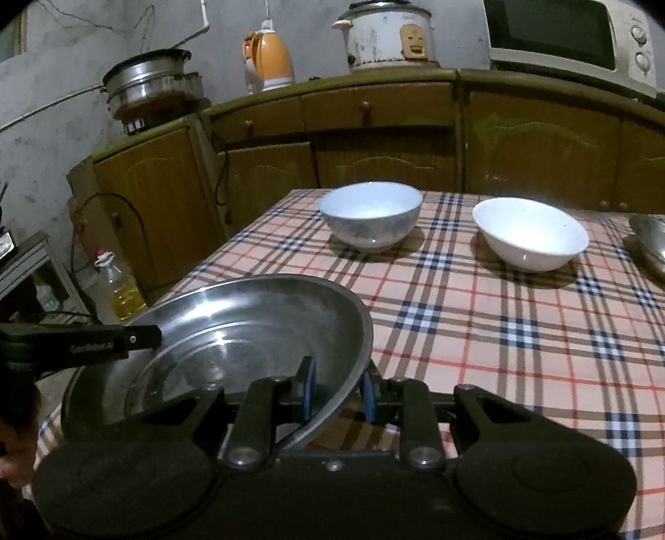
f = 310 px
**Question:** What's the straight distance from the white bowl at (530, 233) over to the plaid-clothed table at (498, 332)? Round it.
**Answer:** about 0.18 metres

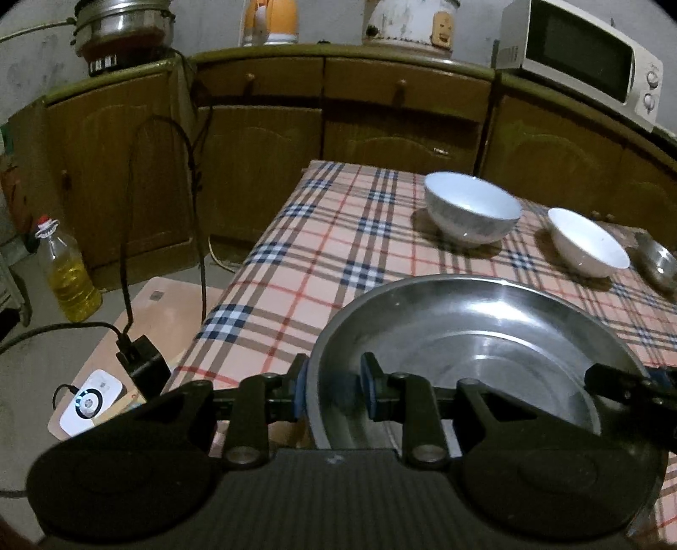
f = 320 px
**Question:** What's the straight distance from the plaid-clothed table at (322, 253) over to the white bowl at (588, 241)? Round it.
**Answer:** about 0.43 metres

